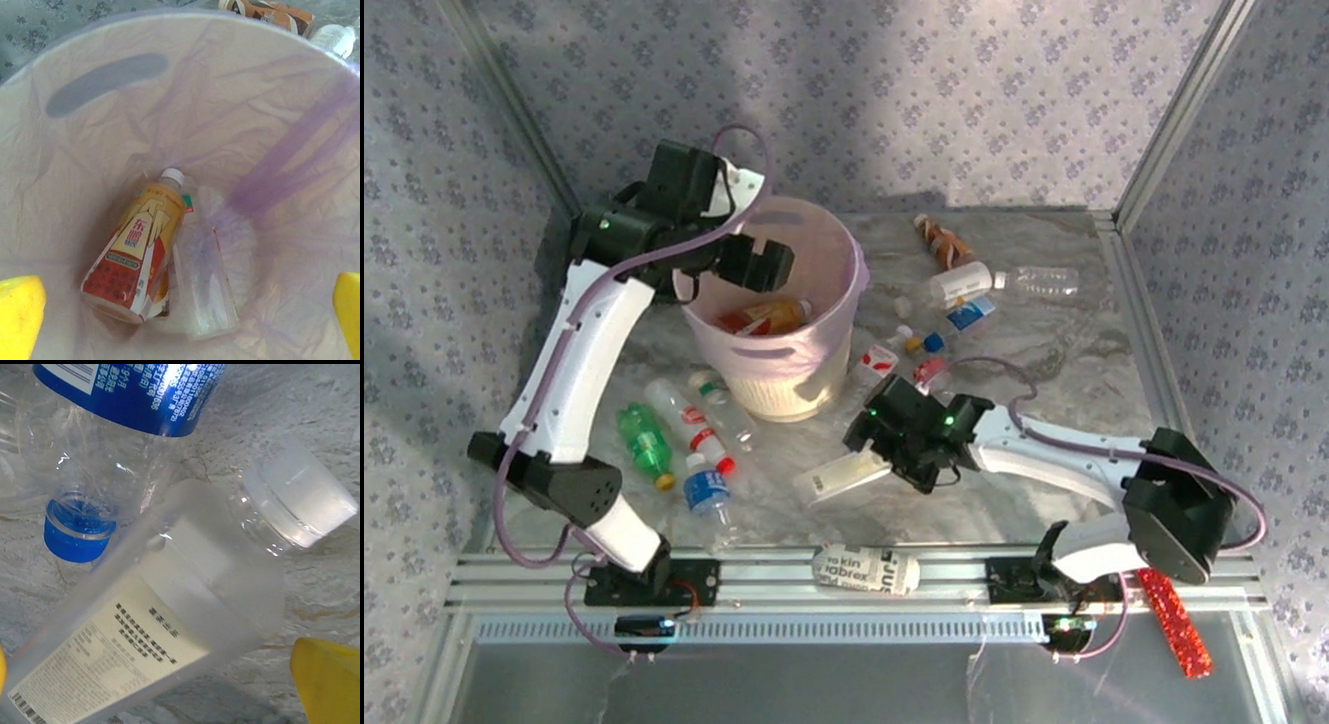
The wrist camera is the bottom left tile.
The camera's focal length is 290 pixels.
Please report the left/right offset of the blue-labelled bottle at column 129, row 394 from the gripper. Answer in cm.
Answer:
0.5 cm left
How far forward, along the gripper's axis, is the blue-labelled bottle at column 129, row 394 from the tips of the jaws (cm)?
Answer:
1.5 cm
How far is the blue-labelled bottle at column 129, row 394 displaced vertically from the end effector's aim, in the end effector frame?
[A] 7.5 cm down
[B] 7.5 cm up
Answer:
[B] 7.5 cm up
